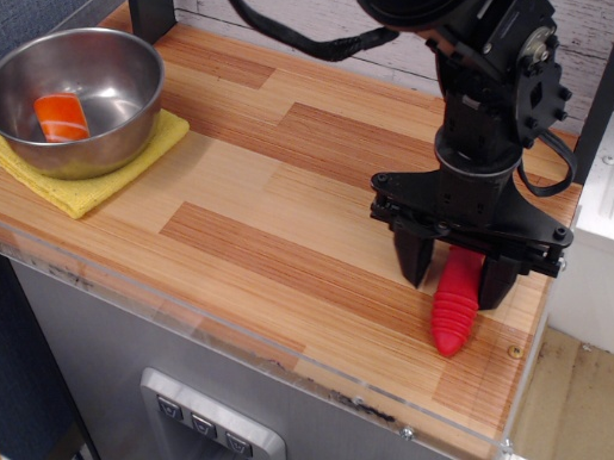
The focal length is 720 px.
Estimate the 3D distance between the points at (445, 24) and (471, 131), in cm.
10.5
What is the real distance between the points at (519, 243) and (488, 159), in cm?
6.7
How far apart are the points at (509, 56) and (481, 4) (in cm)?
3.0
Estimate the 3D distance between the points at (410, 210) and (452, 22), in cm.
17.7
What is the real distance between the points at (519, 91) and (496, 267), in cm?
11.9
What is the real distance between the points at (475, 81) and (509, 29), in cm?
6.0
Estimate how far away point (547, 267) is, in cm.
36.7
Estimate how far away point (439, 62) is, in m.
0.31
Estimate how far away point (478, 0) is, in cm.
21.9
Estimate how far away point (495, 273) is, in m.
0.37
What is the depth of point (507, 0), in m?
0.26
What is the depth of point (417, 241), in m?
0.38
